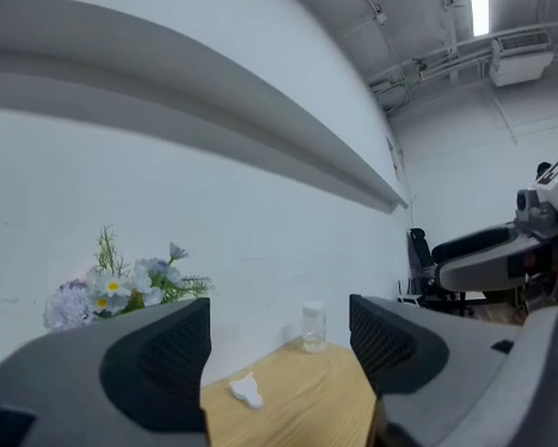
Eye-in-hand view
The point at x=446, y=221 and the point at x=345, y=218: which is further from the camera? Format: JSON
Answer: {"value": "point at x=446, y=221"}
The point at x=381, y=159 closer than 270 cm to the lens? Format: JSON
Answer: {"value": true}
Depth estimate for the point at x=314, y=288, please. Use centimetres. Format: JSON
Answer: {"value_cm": 68.3}
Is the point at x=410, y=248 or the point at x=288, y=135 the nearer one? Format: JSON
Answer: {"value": "point at x=288, y=135"}
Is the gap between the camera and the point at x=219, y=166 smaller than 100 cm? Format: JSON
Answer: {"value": true}
